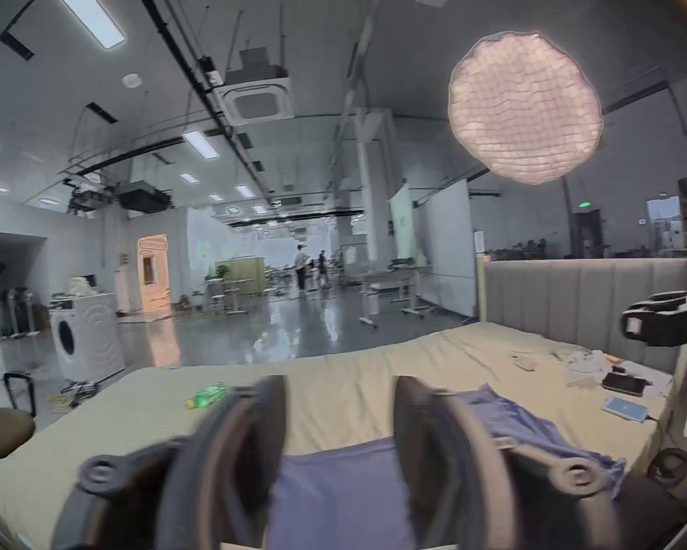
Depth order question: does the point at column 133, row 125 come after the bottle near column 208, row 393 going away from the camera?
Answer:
Yes
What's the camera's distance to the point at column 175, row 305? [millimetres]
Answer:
6037 millimetres
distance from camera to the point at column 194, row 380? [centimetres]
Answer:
93 centimetres
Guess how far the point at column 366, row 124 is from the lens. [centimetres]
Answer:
433 centimetres
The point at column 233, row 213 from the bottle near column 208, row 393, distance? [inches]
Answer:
307 inches
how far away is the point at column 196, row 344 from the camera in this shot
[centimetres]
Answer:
327 centimetres
